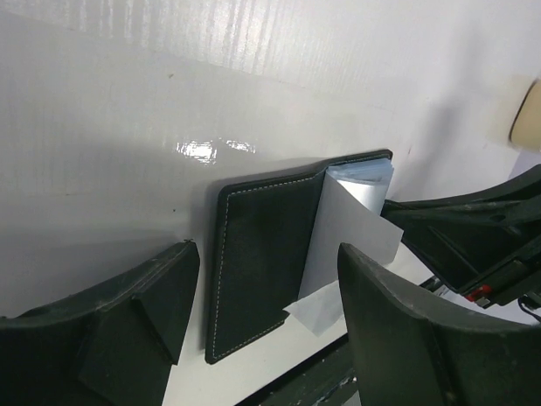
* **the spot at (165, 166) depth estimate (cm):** 13
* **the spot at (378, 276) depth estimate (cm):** 10
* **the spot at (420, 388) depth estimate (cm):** 6
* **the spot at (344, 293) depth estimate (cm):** 13
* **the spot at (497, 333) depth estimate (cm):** 4
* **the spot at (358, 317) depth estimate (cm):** 11
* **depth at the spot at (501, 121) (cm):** 45
